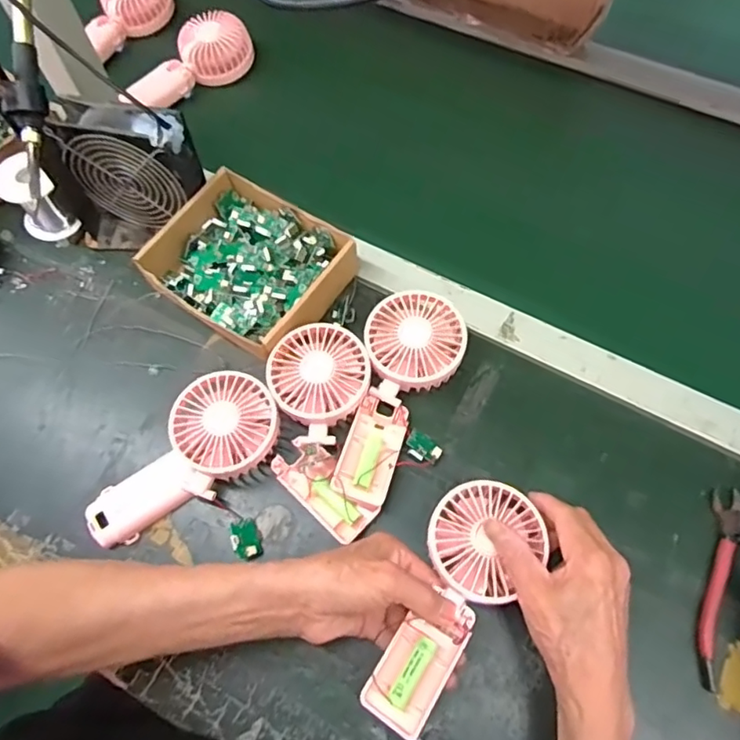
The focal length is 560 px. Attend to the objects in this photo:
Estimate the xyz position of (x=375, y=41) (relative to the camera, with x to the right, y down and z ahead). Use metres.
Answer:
(0.007, -0.409, 0.701)

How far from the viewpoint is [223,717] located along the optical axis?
1.356 ft

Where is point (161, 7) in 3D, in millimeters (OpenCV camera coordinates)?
(-268, -465, 721)

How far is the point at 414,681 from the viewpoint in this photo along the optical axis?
0.39 metres

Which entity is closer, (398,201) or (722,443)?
(722,443)

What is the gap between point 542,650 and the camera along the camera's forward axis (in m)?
0.37

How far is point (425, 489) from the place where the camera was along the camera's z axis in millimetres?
482

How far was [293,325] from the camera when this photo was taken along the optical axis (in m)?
0.50

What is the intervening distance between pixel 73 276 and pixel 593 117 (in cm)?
64.7

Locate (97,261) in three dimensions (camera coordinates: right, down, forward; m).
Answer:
(-0.280, -0.111, 0.577)

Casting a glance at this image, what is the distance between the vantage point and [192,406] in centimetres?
47.6

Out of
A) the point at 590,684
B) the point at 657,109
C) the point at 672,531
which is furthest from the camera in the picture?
the point at 657,109

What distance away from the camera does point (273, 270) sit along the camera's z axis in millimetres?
542

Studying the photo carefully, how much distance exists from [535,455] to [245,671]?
0.29m

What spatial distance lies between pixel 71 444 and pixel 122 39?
0.54m

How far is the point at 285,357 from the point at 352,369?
0.199 ft

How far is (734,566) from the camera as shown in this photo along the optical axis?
43.4 centimetres

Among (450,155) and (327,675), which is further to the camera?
(450,155)

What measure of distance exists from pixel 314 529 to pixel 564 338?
0.29 meters

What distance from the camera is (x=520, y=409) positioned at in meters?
0.51

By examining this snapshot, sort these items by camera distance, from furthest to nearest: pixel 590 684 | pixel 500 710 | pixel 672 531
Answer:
pixel 672 531 → pixel 500 710 → pixel 590 684

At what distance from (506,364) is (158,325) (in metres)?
0.33

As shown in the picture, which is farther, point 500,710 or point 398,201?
point 398,201
